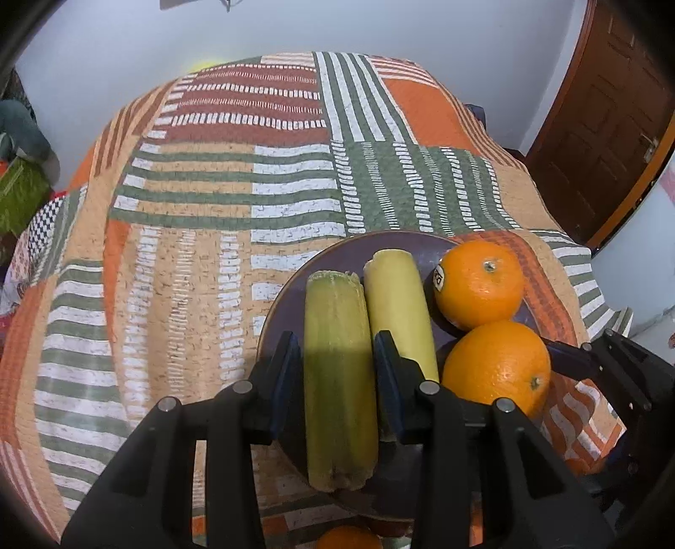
Q: farther from camera: point column 230, row 411 than point column 297, row 251?
Options: No | Yes
A: No
Q: the depth at point column 187, row 267?
Options: 76 mm | 37 mm | 18 mm | 159 mm
A: 159 mm
Q: Give me the range from the camera to point column 489, row 416.
Options: 125 mm | 63 mm
A: 63 mm
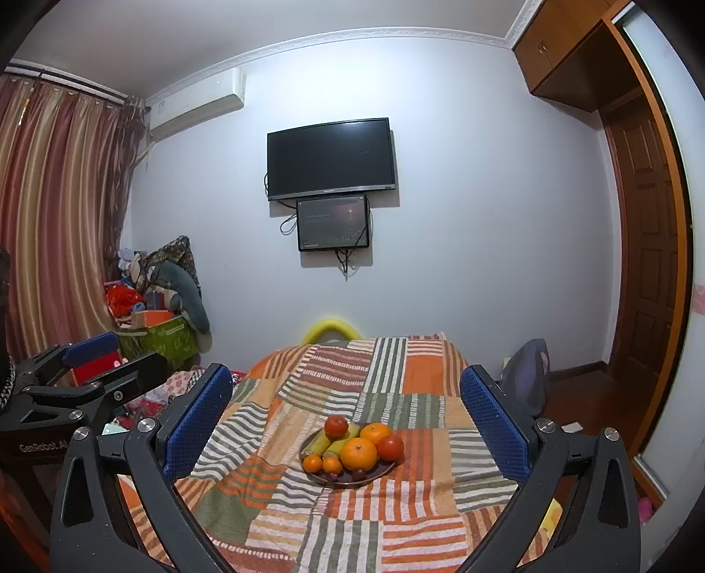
Q: farther from camera: point column 436, row 489 than point column 120, row 252?
Options: Yes | No
A: No
Q: the depth at point column 245, row 444?
Options: 491 mm | 310 mm | 196 mm
A: 491 mm
Q: Give me the range from the camera to point column 307, row 186.
Options: 1415 mm | 2120 mm | 3176 mm | 4759 mm
A: 1415 mm
